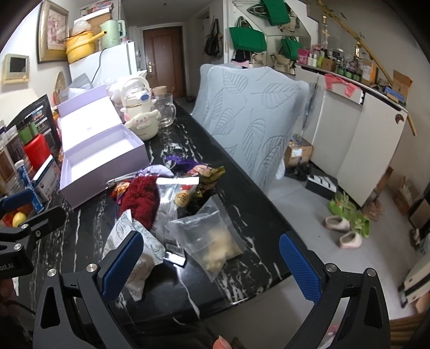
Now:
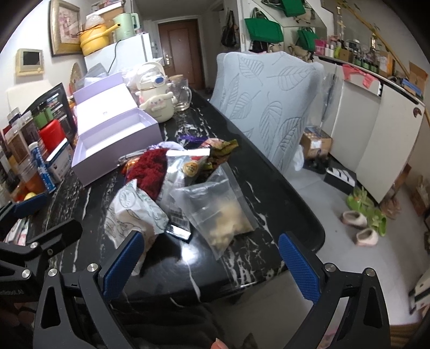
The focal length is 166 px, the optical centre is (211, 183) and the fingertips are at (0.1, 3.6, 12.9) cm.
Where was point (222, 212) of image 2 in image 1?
[215, 241]
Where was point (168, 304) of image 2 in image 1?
[171, 323]
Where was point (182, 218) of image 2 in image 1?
[177, 246]
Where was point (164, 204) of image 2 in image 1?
[159, 233]
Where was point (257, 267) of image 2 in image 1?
[248, 286]
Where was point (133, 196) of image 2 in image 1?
[129, 228]
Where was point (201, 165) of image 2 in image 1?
[191, 194]
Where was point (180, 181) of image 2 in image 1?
[173, 212]
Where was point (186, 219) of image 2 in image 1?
[181, 247]
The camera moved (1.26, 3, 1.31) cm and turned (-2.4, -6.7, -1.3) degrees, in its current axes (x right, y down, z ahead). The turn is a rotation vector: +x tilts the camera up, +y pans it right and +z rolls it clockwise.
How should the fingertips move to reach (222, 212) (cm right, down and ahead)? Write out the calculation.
In image 1: (215, 241)
Lens distortion: too large to triangulate
Estimated depth: about 17.7 cm
Right of the camera = (x - centre x) * depth / focal length = (222 - 211) * 17.7 / 166 = 1.2 cm
Down from the camera = (y - centre y) * depth / focal length = (212 - 183) * 17.7 / 166 = 3.1 cm
From the fingertips = (right, down, depth) - fingertips = (1.2, 3.1, 17.7) - (0.1, 3.6, 12.9) = (1.1, -0.5, 4.8) cm
Between the fingers? no
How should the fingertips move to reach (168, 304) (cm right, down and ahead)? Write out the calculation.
In image 1: (171, 323)
Lens distortion: too large to triangulate
Estimated depth: about 14.4 cm
Right of the camera: about -4.8 cm
Down from the camera: about 13.6 cm
From the fingertips = (right, down, depth) - fingertips = (-4.8, 13.6, 14.4) - (0.1, 3.6, 12.9) = (-4.9, 10.0, 1.5) cm
Between the fingers? no
